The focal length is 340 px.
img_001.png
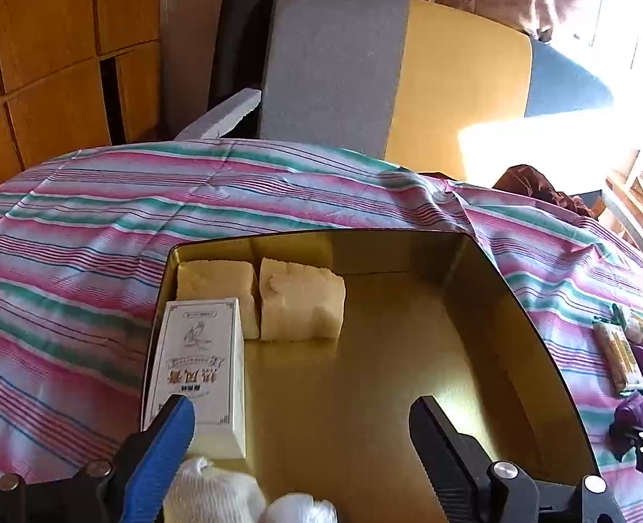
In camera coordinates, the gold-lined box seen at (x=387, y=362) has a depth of 26.0 centimeters.
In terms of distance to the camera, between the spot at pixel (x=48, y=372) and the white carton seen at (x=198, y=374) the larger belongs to the spot at pixel (x=48, y=372).
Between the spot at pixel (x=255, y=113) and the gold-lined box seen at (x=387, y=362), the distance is 90.5 centimeters.
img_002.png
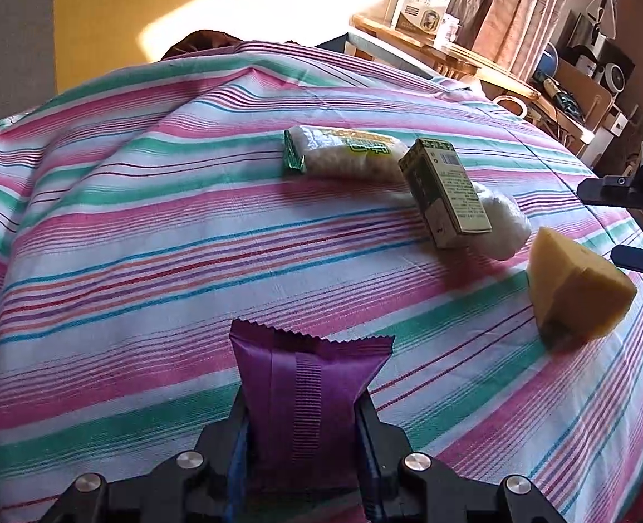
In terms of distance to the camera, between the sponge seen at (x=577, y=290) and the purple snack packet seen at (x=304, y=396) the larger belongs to the sponge.
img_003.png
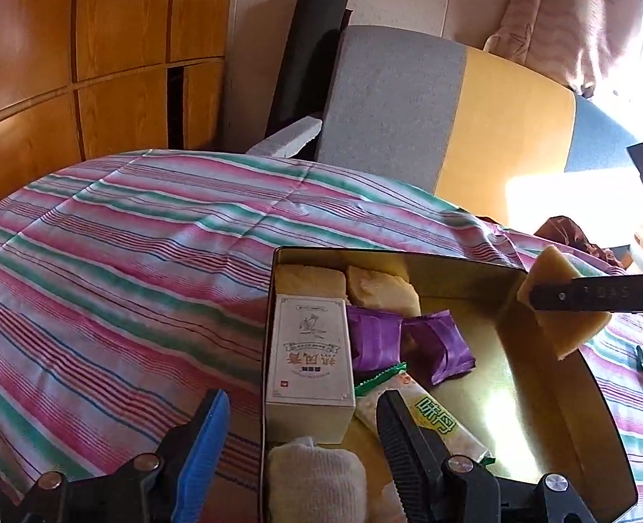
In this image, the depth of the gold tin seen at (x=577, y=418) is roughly 22.4 centimeters.
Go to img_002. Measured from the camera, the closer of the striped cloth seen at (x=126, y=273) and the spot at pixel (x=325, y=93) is the striped cloth seen at (x=126, y=273).
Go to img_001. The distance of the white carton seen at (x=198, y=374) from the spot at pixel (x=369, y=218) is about 28.8 centimeters.
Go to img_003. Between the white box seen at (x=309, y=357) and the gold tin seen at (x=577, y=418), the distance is 25.8 centimeters.
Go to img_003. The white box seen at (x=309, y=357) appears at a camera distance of 20.6 centimeters.
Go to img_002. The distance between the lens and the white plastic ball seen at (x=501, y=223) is 20.5 centimeters.
